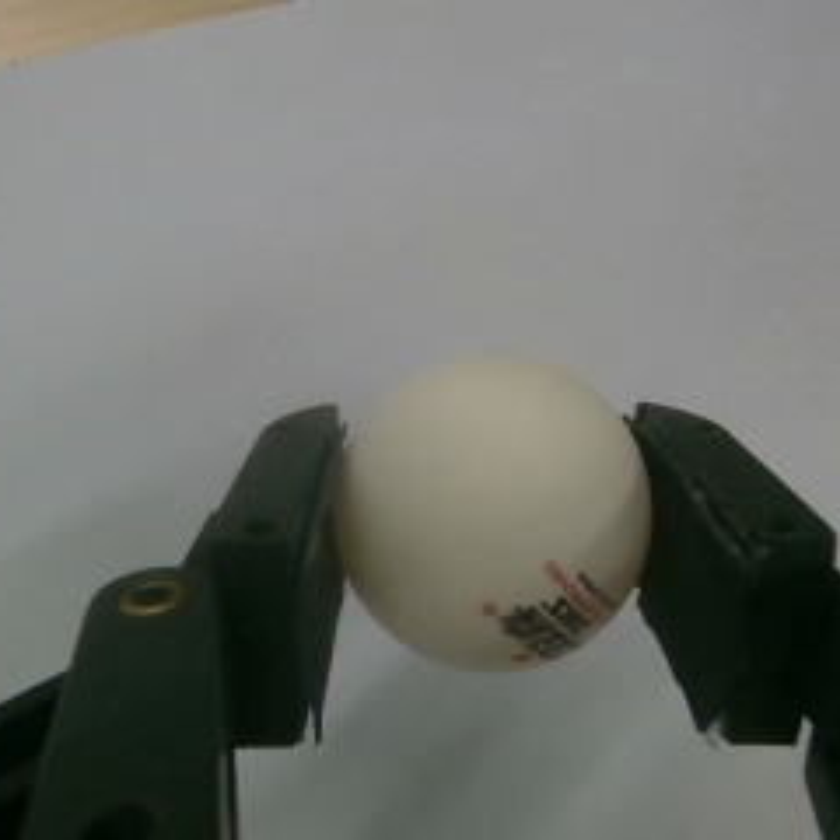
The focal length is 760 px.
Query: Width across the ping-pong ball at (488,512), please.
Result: Around 3.1 centimeters, I'd say.
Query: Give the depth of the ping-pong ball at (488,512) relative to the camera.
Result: Somewhere near 6.9 centimeters.
